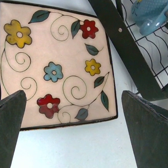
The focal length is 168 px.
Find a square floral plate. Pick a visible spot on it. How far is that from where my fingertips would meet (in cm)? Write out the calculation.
Where the fingertips would meet: pixel (71, 95), depth ≈ 14.9 cm
Square floral plate: pixel (56, 63), depth ≈ 29.8 cm
Ahead = object depth - fingertip depth = 29.8 - 14.9 = 14.9 cm
Right of the fingertips ≈ -3.0 cm
Down from the fingertips ≈ -3.9 cm
Straight-line distance = √(ahead² + right² + down²) = √(14.9² + (-3.0)² + (-3.9)²) = 15.7 cm
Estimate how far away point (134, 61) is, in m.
0.319
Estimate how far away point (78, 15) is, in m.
0.333
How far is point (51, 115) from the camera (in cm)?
26.4
